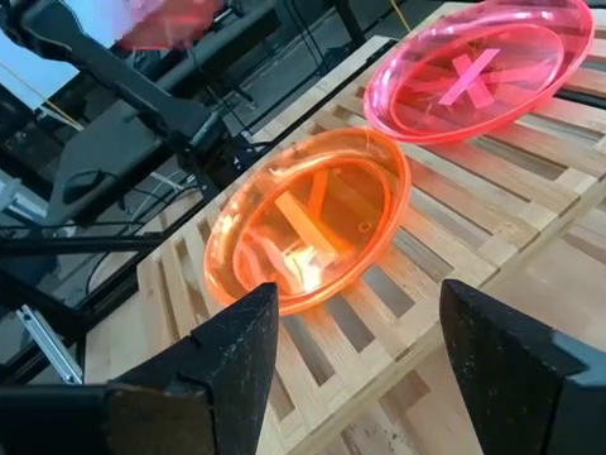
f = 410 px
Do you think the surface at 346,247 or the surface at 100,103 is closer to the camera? surface at 346,247
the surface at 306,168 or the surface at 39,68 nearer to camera surface at 306,168
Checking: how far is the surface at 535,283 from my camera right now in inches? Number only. 13.8
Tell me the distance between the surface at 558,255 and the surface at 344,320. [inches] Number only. 9.6
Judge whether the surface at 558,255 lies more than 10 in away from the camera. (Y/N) Y
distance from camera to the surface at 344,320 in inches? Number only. 9.0
